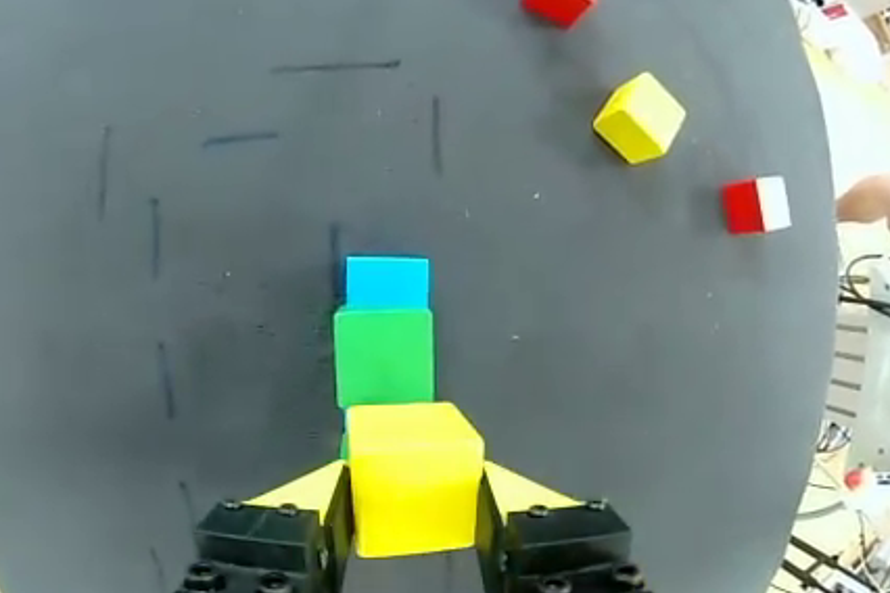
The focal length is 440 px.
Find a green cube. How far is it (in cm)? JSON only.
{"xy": [385, 345], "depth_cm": 13.1}
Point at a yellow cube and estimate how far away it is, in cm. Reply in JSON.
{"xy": [418, 454], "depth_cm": 9.5}
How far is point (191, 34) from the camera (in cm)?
17.1
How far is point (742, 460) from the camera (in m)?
0.225
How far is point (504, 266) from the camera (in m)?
0.196
